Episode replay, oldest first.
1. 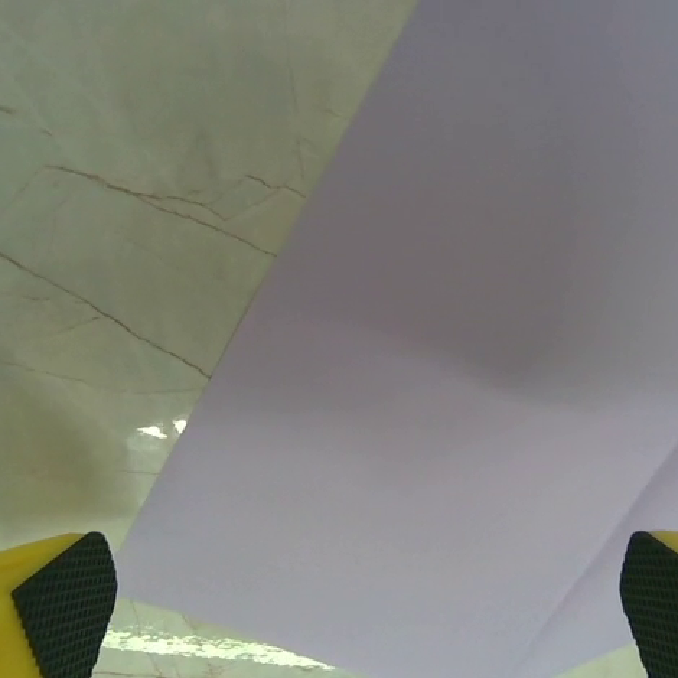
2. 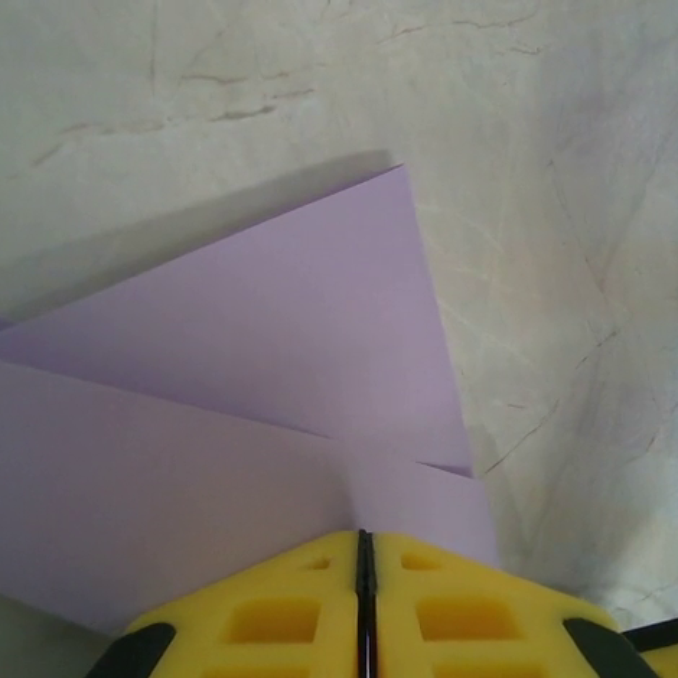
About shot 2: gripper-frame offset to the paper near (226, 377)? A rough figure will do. Estimate: 2 cm left, 4 cm up and 0 cm back.
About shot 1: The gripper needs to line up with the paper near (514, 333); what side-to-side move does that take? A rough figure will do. Close to 3 cm right.
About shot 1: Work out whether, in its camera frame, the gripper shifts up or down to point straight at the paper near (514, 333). Up, in the camera frame.
